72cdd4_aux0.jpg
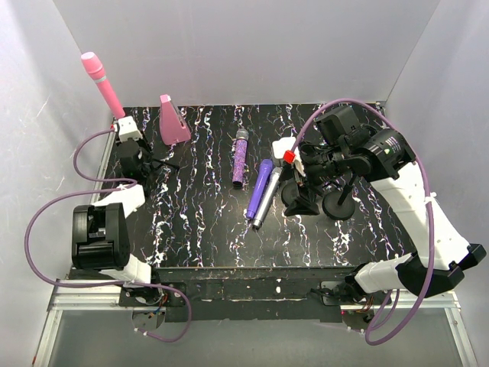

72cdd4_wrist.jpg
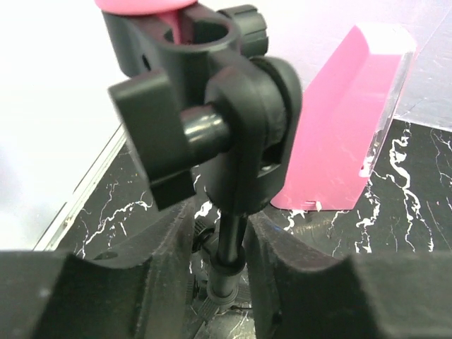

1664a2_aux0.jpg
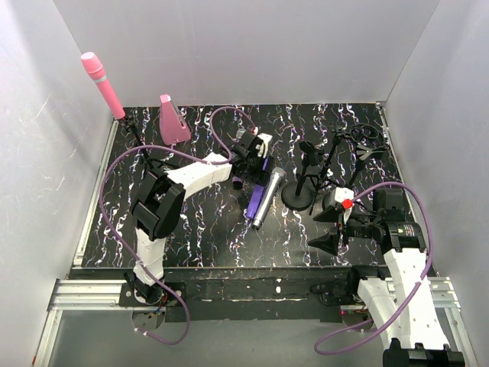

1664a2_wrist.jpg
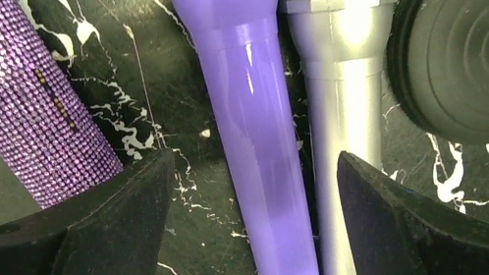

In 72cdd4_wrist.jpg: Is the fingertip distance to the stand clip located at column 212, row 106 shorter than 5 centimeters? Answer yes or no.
no
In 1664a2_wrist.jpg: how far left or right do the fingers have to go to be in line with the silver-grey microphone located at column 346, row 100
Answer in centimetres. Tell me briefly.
Approximately 3.9 centimeters right.
